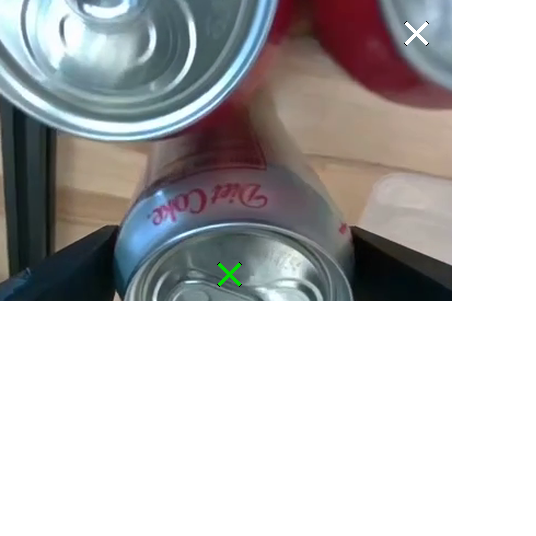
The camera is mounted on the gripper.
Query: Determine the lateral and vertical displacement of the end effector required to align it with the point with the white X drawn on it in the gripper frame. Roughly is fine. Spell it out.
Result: Right by two centimetres; up by six centimetres
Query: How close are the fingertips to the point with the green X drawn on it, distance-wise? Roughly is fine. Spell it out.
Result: Three centimetres
